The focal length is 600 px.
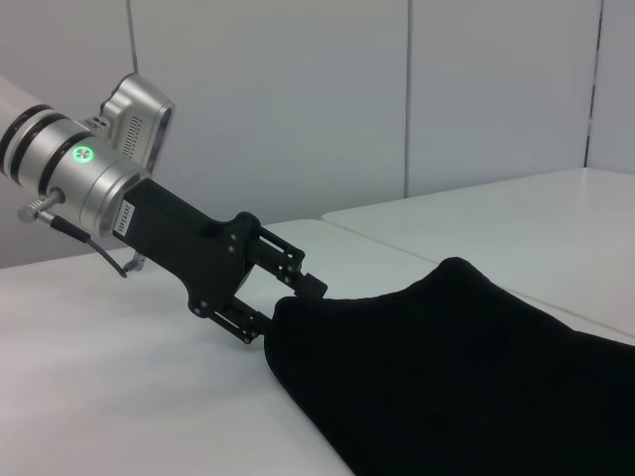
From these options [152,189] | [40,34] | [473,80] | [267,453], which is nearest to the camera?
[267,453]

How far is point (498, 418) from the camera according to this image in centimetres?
35.6

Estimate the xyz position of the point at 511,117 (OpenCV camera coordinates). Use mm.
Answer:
(314, -204, 1011)

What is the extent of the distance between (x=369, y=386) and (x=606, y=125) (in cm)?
88.0

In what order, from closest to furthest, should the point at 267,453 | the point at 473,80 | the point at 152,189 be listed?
the point at 267,453
the point at 152,189
the point at 473,80

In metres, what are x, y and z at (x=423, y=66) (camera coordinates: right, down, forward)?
(0.149, -0.259, 0.903)

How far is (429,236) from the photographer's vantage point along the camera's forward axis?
0.733 m

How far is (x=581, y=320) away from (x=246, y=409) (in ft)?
0.919

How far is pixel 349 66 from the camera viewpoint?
0.850 metres

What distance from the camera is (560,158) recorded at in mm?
1091

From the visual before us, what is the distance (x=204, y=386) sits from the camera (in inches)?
15.81

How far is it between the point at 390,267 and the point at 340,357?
0.691ft

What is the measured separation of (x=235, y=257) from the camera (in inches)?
15.85

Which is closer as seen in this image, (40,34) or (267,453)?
(267,453)

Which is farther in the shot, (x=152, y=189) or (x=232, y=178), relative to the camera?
(x=232, y=178)

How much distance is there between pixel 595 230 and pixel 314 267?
14.13 inches

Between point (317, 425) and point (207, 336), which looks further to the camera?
point (207, 336)

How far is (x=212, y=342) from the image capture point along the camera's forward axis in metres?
0.465

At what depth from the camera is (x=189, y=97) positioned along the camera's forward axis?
77.0 cm

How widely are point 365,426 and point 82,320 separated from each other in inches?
11.16

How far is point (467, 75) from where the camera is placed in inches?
37.22

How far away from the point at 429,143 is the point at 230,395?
65.6 cm

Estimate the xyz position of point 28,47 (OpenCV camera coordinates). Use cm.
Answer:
(-33.1, -21.6, 68.0)
